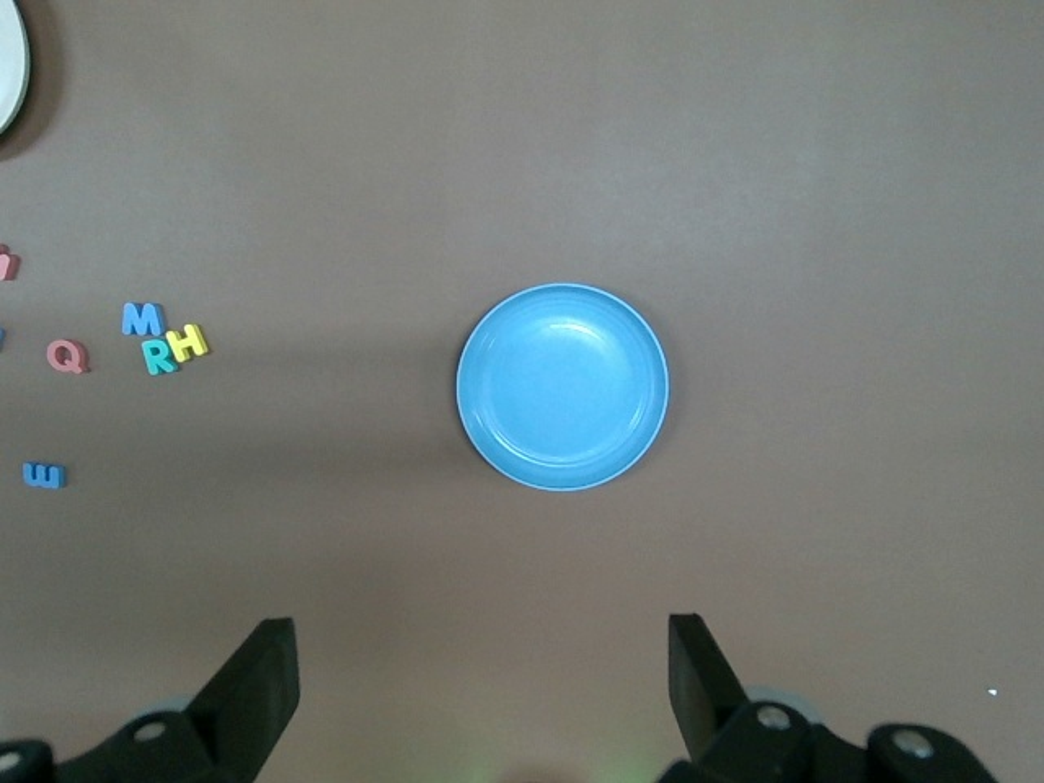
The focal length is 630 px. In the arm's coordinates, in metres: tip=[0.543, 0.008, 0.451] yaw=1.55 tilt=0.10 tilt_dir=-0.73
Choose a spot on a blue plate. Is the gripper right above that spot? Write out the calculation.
Blue plate: at (563, 382)
Going straight down, the gripper lands at: (539, 366)
Offset right in the image ≈ 0.022 m
Offset up in the image ≈ -0.016 m
Image right, in the arm's axes = (cos(yaw), sin(yaw)) = (cos(1.55), sin(1.55)) = (0.021, 1.000)
Image up, in the arm's axes = (-sin(yaw), cos(yaw)) = (-1.000, 0.021)
Move = offset right × image right + offset up × image up = 0.022 × (0.021, 1.000) + (-0.016) × (-1.000, 0.021) = (0.016, 0.022) m
New position = tip + move = (0.543, 0.008) + (0.016, 0.022) = (0.559, 0.030) m
Length of the move = √(0.016² + 0.022²) = 0.027 m
Lined up (within 0.02 m)? 0.027 ≥ 0.02, so no
